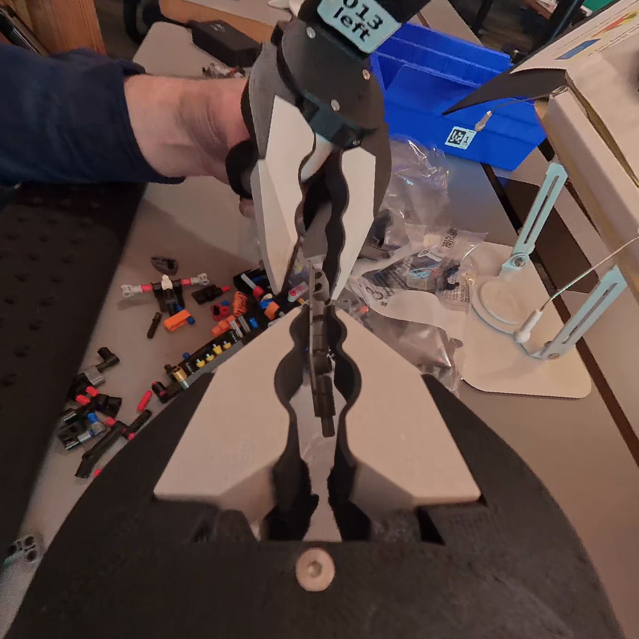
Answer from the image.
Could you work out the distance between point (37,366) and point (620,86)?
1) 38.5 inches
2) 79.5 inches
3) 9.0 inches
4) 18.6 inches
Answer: 4) 18.6 inches
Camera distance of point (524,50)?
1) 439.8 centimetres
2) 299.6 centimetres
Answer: 2) 299.6 centimetres
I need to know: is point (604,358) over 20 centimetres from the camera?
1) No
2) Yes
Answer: 2) Yes
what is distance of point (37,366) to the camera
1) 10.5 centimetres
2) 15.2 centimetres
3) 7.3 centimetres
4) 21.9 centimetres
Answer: 4) 21.9 centimetres
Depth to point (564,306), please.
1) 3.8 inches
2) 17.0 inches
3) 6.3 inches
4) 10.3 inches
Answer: 2) 17.0 inches
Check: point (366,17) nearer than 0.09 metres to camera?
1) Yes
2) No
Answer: 2) No
